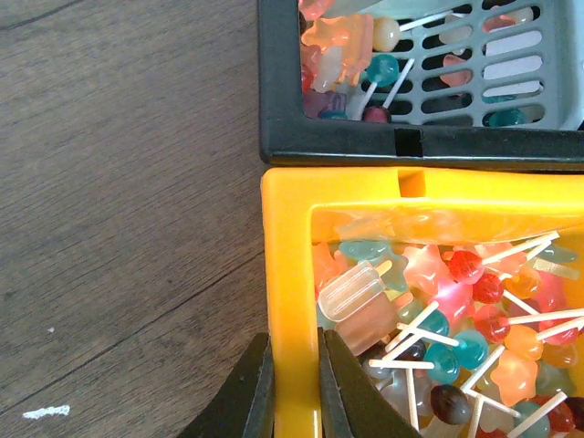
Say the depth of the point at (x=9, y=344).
13.0 cm

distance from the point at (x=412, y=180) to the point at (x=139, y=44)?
13.9 cm

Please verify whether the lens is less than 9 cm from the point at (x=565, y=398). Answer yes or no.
no

